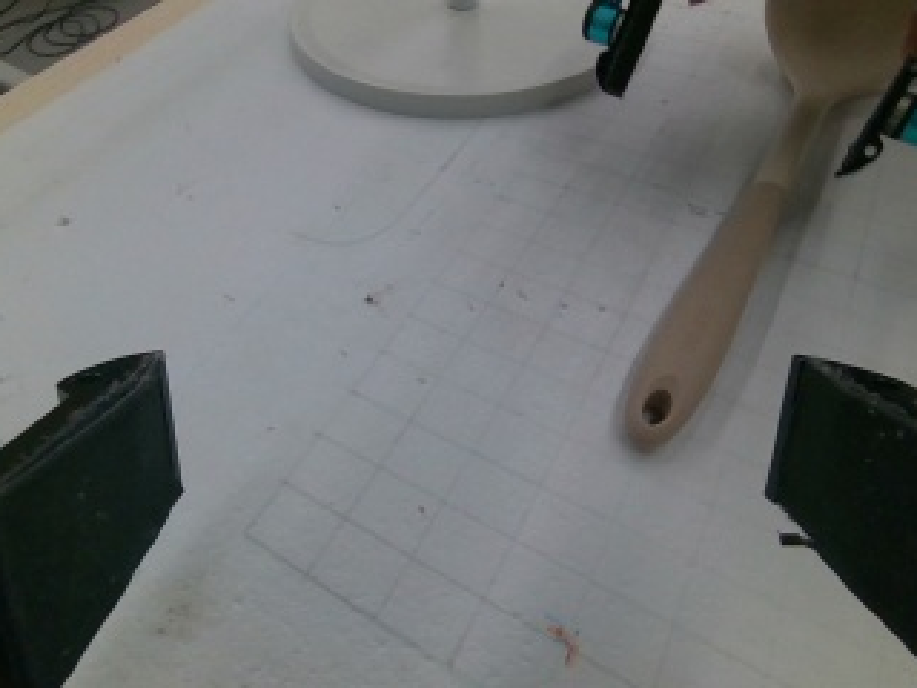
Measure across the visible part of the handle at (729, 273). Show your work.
True size ~ 2.1 cm
Edge pixels: (700, 257), (753, 286)
Size in pixels = sqrt((753 - 700)**2 + (286 - 257)**2) = 60 px
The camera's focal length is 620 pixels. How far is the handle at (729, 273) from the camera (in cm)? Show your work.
Depth = focal length * true size / size in pixels = 620 * 2.1 / 60 = 21.7 cm
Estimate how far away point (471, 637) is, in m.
0.17
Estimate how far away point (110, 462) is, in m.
0.08
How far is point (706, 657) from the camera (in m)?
0.16
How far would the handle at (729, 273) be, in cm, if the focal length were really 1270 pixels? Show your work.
Depth = focal length * true size / size in pixels = 1270 * 2.1 / 60 = 44.5 cm
